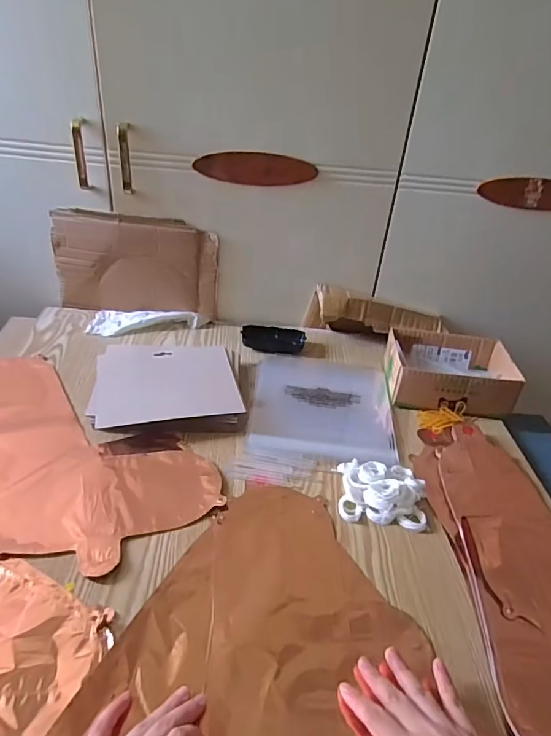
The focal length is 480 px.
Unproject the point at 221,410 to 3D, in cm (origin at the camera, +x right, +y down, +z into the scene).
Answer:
(-7.6, 5.9, 67.9)

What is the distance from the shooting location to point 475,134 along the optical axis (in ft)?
2.491

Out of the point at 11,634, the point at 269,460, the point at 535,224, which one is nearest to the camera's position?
the point at 11,634

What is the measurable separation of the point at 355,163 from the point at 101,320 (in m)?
0.513

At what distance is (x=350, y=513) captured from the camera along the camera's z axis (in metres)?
0.564

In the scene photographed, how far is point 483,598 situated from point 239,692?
0.261 m

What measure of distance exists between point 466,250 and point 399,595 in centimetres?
62.1

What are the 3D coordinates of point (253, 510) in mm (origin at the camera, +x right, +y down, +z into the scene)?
(-25, 163, 551)

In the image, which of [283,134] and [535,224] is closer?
[283,134]

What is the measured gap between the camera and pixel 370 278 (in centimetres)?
89.4

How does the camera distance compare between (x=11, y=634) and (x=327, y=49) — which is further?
(x=327, y=49)

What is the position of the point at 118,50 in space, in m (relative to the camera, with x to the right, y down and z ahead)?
(-0.218, -0.440, 0.668)

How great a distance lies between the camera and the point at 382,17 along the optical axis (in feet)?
2.182

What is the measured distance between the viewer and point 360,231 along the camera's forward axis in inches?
33.28

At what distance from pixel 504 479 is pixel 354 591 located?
10.10 inches

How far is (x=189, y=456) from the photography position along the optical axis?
24.30 inches

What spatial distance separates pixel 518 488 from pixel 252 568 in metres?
0.345

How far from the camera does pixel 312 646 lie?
1.432 ft

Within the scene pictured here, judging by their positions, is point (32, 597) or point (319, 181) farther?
point (319, 181)

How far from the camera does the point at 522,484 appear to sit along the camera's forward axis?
60.6cm

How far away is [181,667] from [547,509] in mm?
451

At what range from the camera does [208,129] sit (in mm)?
742

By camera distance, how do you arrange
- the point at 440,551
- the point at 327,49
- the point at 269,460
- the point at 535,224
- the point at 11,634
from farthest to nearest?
the point at 535,224
the point at 327,49
the point at 269,460
the point at 440,551
the point at 11,634
